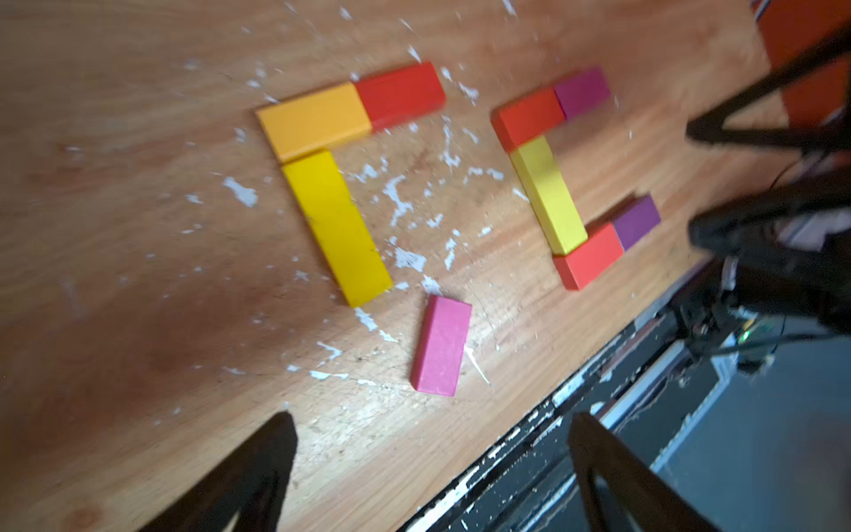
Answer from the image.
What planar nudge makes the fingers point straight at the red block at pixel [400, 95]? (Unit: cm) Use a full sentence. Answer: The gripper is lined up with the red block at pixel [400, 95] once it moves 2.0 centimetres to the left and 8.9 centimetres up.
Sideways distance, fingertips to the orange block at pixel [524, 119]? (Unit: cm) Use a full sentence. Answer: In the left-right direction, the orange block at pixel [524, 119] is displaced from the claw by 7.5 centimetres to the right.
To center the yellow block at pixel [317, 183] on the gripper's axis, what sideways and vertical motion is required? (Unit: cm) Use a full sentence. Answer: The in-plane displacement from the gripper axis to the yellow block at pixel [317, 183] amounts to 6.9 centimetres to the left and 4.3 centimetres up.
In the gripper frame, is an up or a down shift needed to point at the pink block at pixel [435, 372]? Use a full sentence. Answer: For pointing at the pink block at pixel [435, 372], the required vertical shift in the gripper frame is down.
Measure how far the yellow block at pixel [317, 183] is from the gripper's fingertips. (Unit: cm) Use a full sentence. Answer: The distance separating the yellow block at pixel [317, 183] from the fingertips is 14.5 centimetres.
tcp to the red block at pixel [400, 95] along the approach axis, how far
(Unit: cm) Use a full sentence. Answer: Ignoring sideways offset, the red block at pixel [400, 95] is ahead of the fingertips along the gripper's axis by 16.5 centimetres.
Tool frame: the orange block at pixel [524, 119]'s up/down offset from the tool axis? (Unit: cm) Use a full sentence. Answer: Looking through the wrist camera, the vertical separation between the gripper's forward line and the orange block at pixel [524, 119] is 7.3 centimetres up.
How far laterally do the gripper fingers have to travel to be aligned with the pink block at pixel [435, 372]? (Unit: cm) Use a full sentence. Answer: The arm's lateral step to align the jaws with the pink block at pixel [435, 372] is 0.4 centimetres to the right.
